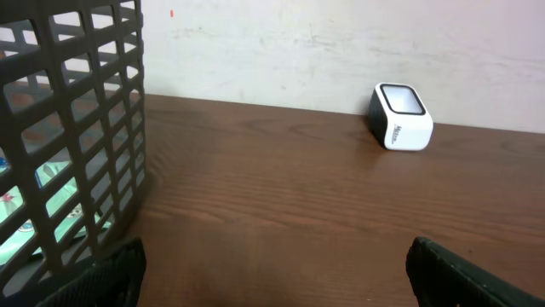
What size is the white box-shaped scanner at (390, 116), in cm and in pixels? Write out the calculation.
True span ≈ 11.5 cm
Opposite edges: (368, 115), (431, 118)
Span in pixels = √((431 − 368)² + (118 − 115)²) = 63 px
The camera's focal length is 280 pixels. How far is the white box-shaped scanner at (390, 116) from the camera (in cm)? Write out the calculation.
Distance = focal length × true span / span in pixels = 280 × 11.5 / 63 = 51.1 cm
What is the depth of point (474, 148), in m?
0.543
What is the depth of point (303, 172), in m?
0.419
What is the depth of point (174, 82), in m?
0.592
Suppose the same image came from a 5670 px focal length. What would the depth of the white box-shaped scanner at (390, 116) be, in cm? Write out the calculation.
Distance = focal length × true span / span in pixels = 5670 × 11.5 / 63 = 1035.0 cm
